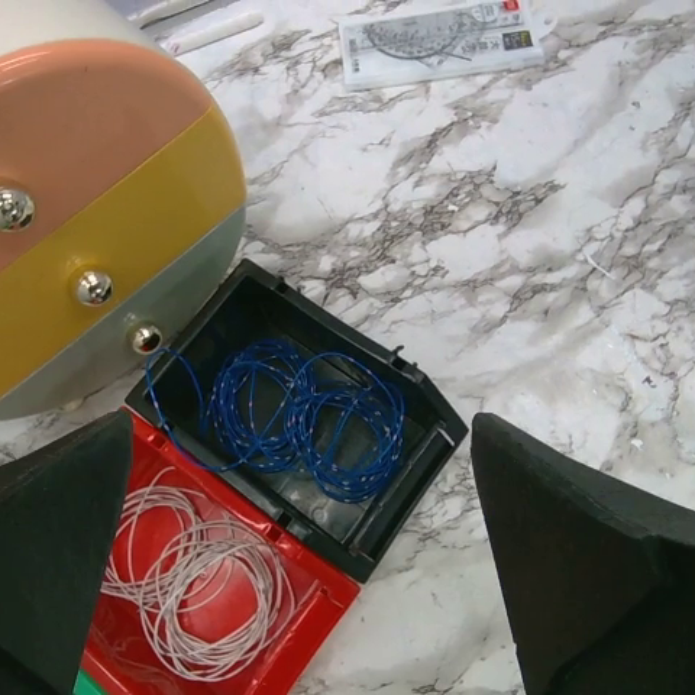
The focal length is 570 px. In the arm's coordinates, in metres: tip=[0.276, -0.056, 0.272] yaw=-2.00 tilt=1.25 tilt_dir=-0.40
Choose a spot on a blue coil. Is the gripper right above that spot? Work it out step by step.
Blue coil: pixel (284, 442)
Going straight down, the gripper lands at: (348, 517)
Offset right in the image ≈ -0.043 m
Offset up in the image ≈ 0.049 m
Image right, in the arm's axes = (cos(yaw), sin(yaw)) = (cos(-2.00), sin(-2.00)) = (-0.416, -0.909)
Image up, in the arm's axes = (-sin(yaw), cos(yaw)) = (0.909, -0.416)
Move = offset right × image right + offset up × image up = -0.043 × (-0.416, -0.909) + 0.049 × (0.909, -0.416) = (0.062, 0.019) m
New position = tip + move = (0.276, -0.056) + (0.062, 0.019) = (0.338, -0.037) m
Length of the move = √(0.062² + 0.019²) = 0.065 m
Lined up (within 0.02 m)? 0.065 ≥ 0.02, so no
